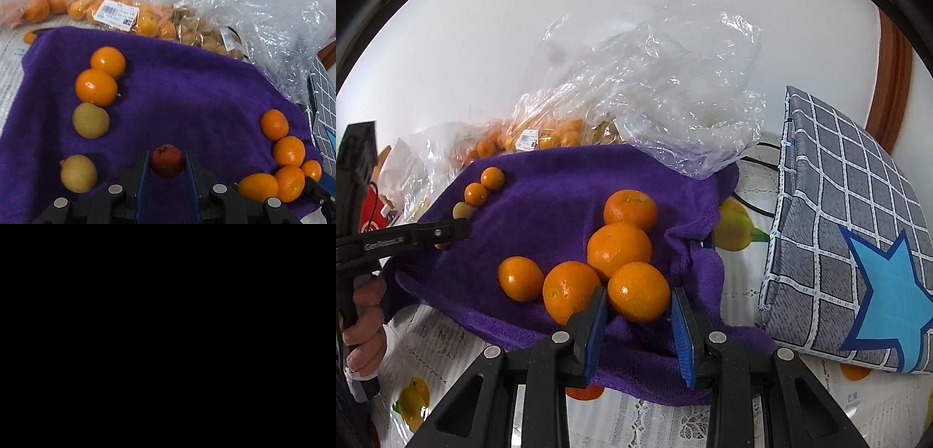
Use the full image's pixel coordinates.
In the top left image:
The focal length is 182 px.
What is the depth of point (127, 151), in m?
0.139
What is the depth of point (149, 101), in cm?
17.6
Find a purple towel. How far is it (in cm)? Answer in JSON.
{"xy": [184, 95], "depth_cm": 19.8}
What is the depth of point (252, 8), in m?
0.238
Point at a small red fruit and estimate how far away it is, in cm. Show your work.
Position in the image: (167, 161)
Opposite edges: (154, 149), (179, 173)
Span in pixels = √((179 − 154)² + (173 − 149)²) = 35 px
Actual span ≈ 2.3 cm
Distance = focal length × actual span ÷ span in pixels = 182 × 2.3 ÷ 35 = 12.0 cm
